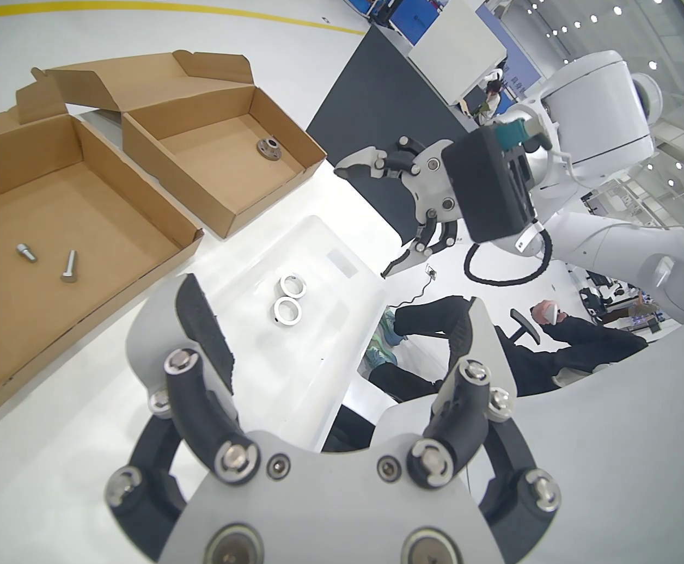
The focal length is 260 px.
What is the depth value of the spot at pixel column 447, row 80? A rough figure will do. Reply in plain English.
Roughly 38 in.
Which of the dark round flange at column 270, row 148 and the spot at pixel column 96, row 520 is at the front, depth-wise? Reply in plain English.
The spot at pixel column 96, row 520 is closer.
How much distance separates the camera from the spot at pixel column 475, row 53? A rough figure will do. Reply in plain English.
34 in from the camera.
